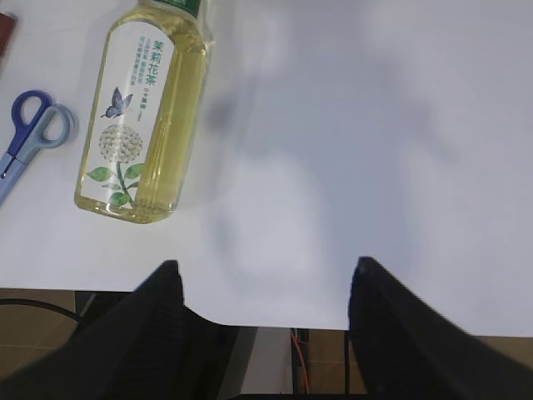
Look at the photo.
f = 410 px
Shifting my gaze from the bottle near column 154, row 62 to the blue scissors near column 28, row 141 in this shot, do my eyes move right or left? Left
If this image were projected onto a thin translucent screen, which side of the blue scissors near column 28, row 141 would the bottle near column 154, row 62 seem to be on, right or left, to someone standing behind the screen? Left
